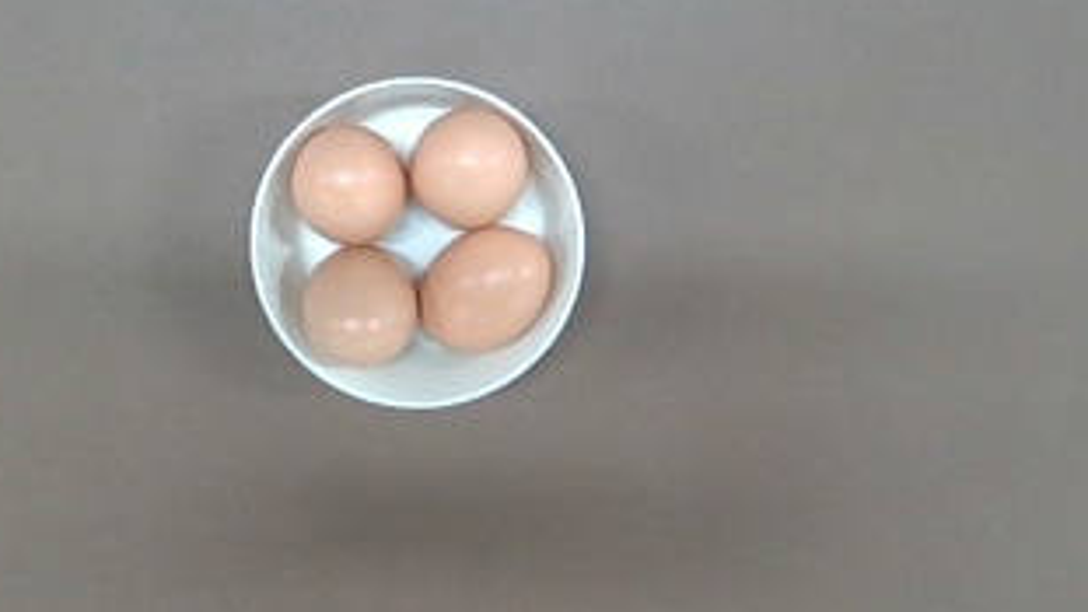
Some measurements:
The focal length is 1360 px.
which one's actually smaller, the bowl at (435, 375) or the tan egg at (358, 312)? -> tan egg
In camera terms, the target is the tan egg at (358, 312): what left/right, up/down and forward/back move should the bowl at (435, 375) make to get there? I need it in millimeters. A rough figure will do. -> left 28, up 22, back 19
